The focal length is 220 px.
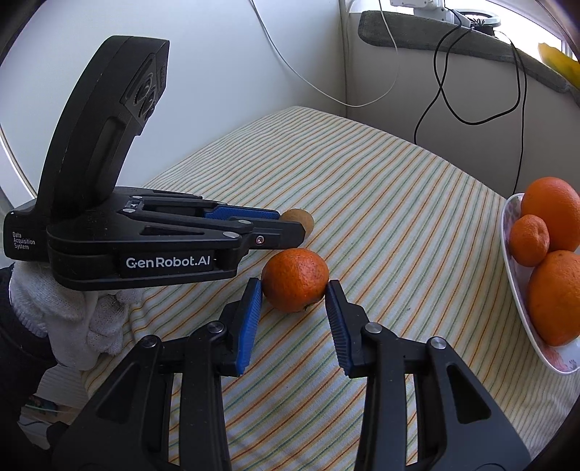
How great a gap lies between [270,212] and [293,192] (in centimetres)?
5.2

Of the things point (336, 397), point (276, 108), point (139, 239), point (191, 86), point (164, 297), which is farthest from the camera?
point (276, 108)

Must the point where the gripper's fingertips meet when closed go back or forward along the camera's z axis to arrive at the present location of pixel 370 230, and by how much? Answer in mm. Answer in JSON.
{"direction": "forward", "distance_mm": 37}

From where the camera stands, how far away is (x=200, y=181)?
0.240 meters

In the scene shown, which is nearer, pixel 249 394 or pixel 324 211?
pixel 249 394

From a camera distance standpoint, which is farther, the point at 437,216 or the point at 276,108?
the point at 276,108

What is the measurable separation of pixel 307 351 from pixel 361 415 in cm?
5.1

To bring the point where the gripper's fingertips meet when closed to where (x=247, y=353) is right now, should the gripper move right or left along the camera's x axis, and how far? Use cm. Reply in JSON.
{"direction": "left", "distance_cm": 1.8}

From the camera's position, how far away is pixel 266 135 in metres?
0.292

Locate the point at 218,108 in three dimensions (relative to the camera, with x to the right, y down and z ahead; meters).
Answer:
(-0.110, -0.182, 0.289)

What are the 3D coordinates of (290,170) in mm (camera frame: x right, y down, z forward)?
(-1, -62, 229)

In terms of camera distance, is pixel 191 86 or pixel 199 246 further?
pixel 191 86

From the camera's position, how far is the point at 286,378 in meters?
0.106

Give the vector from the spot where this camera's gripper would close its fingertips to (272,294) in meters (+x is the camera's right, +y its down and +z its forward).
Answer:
(-0.011, -0.002, -0.015)

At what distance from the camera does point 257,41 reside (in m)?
0.255

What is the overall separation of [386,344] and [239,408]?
0.304 feet

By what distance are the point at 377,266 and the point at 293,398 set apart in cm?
10.2

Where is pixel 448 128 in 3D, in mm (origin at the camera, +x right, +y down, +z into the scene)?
(298, -193, 313)

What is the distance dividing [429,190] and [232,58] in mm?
316

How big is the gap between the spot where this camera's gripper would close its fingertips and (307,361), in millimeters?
43

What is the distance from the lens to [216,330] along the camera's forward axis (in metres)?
0.074

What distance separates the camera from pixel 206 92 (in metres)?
0.260

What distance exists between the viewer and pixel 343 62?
1.272 feet

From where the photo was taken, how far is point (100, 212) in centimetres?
6.6

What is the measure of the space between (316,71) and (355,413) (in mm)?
497

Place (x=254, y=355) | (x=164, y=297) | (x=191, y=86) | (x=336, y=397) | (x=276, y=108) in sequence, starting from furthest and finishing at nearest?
(x=276, y=108) → (x=191, y=86) → (x=164, y=297) → (x=254, y=355) → (x=336, y=397)

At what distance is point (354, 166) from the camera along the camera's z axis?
0.219 m
